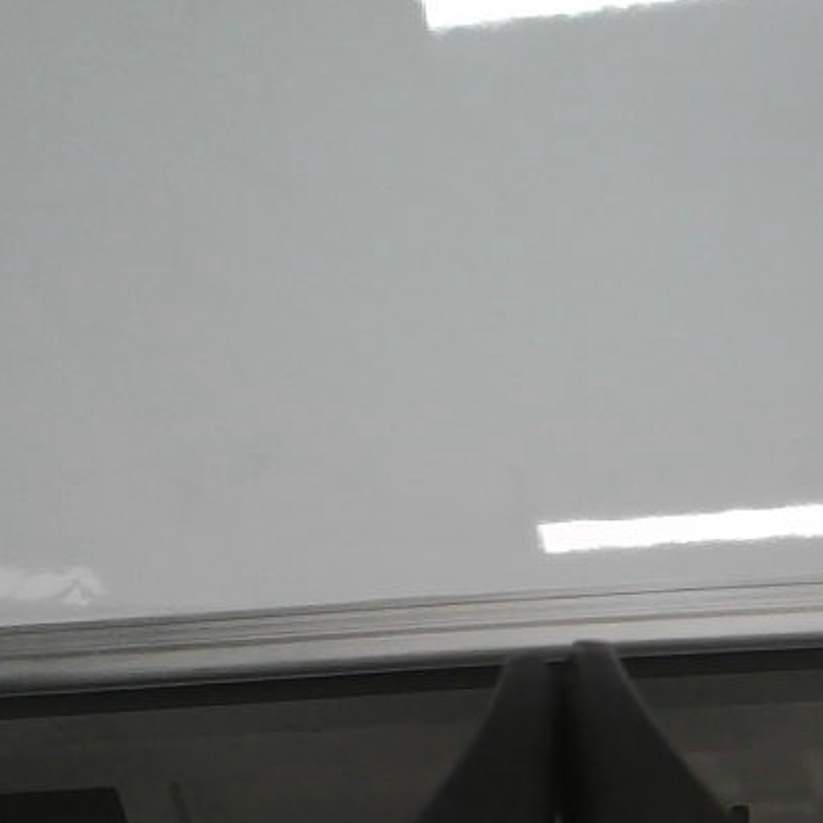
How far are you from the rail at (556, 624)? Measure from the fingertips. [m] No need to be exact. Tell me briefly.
My estimate: 0.19 metres.
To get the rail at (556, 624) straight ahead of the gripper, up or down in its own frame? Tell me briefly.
Move the gripper down.
